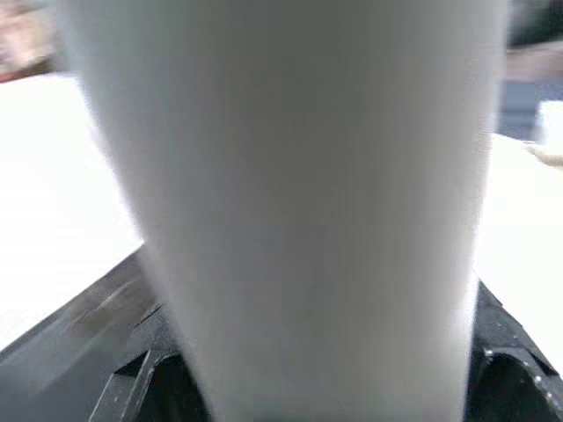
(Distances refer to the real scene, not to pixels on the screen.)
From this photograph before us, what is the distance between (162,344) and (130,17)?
52mm

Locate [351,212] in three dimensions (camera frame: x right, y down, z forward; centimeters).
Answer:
(0.9, 0.0, 4.3)

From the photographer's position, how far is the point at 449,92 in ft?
0.135

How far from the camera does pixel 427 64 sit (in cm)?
3.8

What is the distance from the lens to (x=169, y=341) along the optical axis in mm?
64

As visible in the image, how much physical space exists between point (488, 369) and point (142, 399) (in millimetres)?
59

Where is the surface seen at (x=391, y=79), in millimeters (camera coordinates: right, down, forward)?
(12, -14, 38)

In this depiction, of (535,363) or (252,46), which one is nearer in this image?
(252,46)

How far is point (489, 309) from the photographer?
0.067 metres

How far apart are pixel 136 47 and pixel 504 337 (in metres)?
0.073

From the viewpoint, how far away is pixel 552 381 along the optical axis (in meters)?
0.056

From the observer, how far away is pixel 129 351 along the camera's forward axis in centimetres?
6.3

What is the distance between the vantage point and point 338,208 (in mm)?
43

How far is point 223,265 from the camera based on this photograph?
0.163 ft

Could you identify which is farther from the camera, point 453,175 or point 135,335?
point 135,335

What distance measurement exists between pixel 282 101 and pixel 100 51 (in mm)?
23

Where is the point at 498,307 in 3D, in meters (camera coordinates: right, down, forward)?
(0.042, 0.019, 0.068)

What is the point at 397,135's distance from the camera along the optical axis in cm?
4.0

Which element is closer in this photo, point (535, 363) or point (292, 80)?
point (292, 80)
